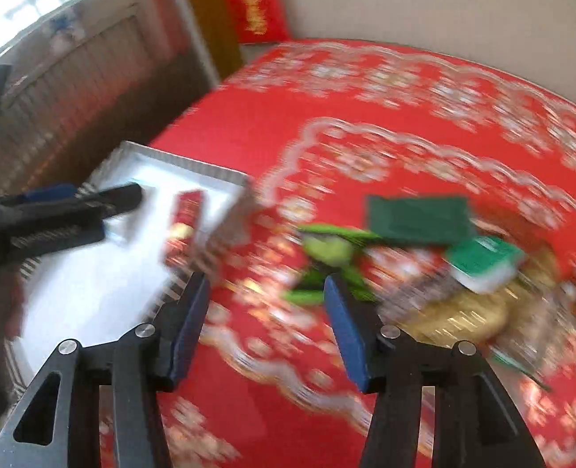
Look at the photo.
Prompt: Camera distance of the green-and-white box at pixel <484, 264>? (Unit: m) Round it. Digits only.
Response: 0.15

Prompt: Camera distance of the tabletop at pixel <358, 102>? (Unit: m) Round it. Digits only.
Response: 0.32

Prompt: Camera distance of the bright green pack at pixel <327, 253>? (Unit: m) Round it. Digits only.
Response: 0.18

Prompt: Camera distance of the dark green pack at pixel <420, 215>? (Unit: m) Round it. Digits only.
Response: 0.20

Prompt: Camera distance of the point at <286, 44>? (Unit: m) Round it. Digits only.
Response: 0.50

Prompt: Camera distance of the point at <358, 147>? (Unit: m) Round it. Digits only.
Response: 0.28

